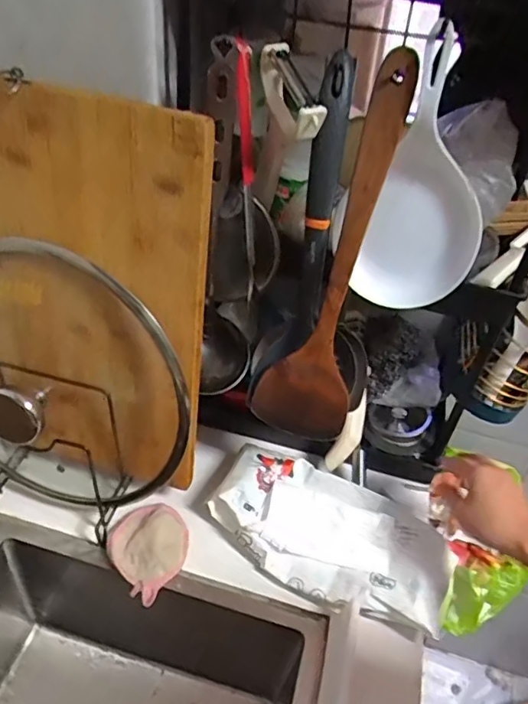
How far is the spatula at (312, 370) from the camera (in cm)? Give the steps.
Edge pixels: (419, 59), (272, 428)
True size ≈ 37.0 cm
Size in the image = √((419 − 272)² + (428 − 59)²) = 397 px
Focal length ≈ 550 px
Distance = focal length × true size ÷ size in the image = 550 × 37.0 ÷ 397 = 51.3 cm
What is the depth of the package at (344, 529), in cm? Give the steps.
Edge pixels: (217, 487), (446, 593)
True size ≈ 28.9 cm
Size in the image = √((446 − 217)² + (593 − 487)²) = 252 px
Distance = focal length × true size ÷ size in the image = 550 × 28.9 ÷ 252 = 63.1 cm
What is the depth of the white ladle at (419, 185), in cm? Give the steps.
Edge pixels: (452, 23), (364, 298)
True size ≈ 24.7 cm
Size in the image = √((452 − 364)² + (298 − 23)²) = 289 px
Distance = focal length × true size ÷ size in the image = 550 × 24.7 ÷ 289 = 47.0 cm
